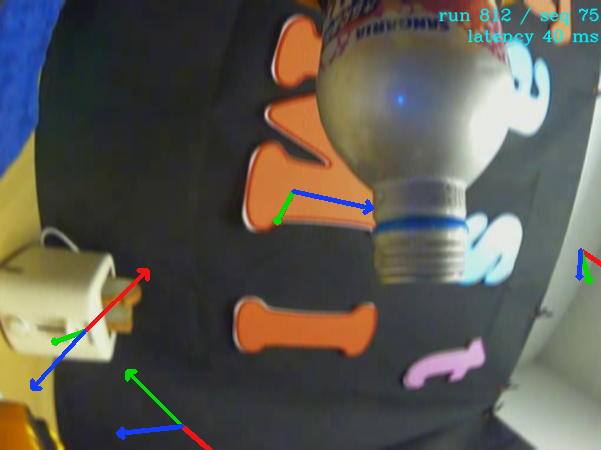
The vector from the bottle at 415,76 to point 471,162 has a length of 30 millimeters.
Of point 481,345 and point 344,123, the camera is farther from point 481,345.
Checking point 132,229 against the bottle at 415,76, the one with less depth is the bottle at 415,76.
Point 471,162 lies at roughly 90 millimeters from the camera.
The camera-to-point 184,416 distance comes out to 628 millimeters.
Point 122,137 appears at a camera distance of 514 millimeters.
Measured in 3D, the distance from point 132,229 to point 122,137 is 153 millimeters.
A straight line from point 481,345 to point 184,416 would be 791 millimeters long.
